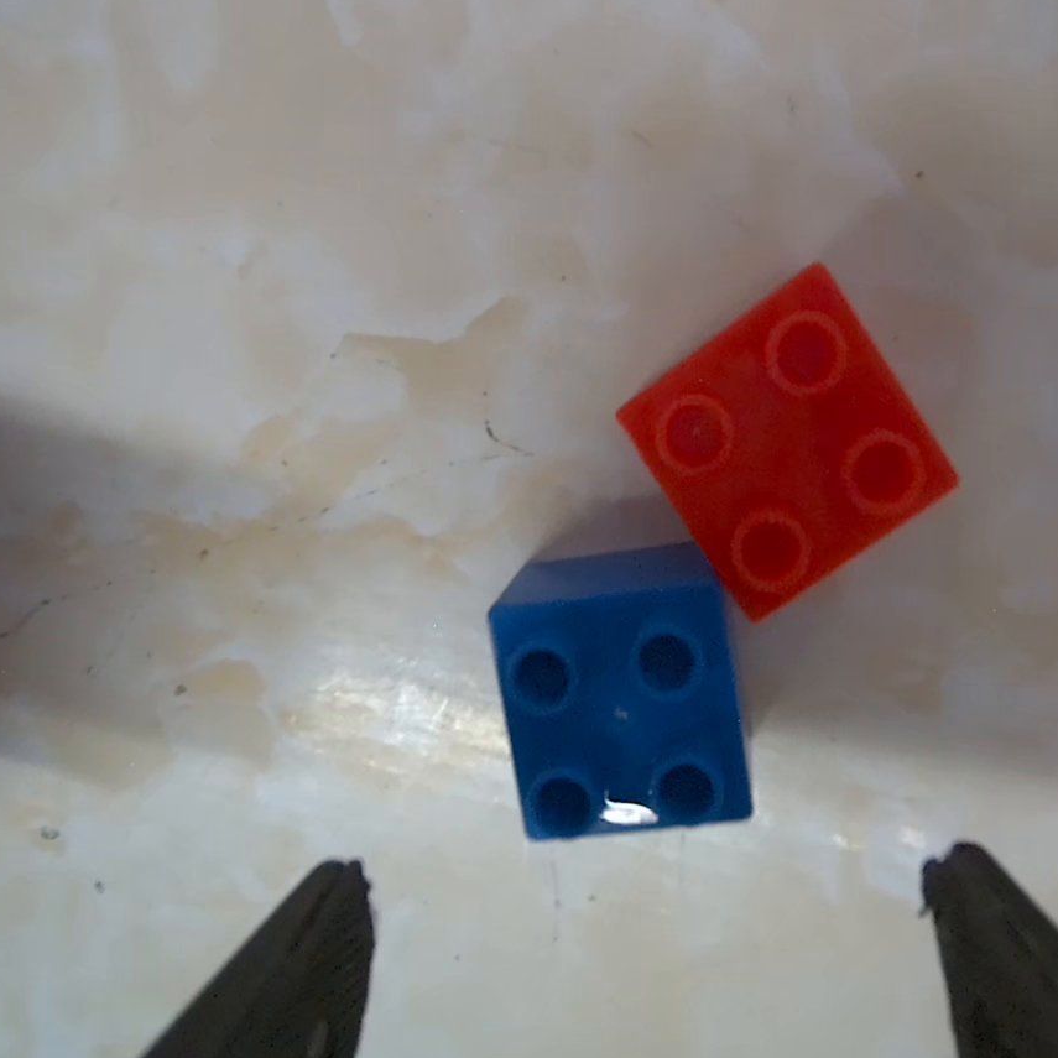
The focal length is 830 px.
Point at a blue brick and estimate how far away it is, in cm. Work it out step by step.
Pixel: (610, 630)
Endpoints: (504, 707), (734, 678)
Size in pixels = √((734 - 504)² + (707 - 678)²) = 232 px
True size ≈ 3.1 cm
Distance from the camera = focal length × true size / size in pixels = 830 × 3.1 / 232 = 11.1 cm
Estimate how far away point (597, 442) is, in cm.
13.0
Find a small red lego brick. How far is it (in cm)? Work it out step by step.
Pixel: (783, 439)
Endpoints: (715, 336), (859, 552)
Size in pixels = √((859 - 715)² + (552 - 336)²) = 260 px
True size ≈ 3.2 cm
Distance from the camera = focal length × true size / size in pixels = 830 × 3.2 / 260 = 10.2 cm
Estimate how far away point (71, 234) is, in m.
0.136
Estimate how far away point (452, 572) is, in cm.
13.5
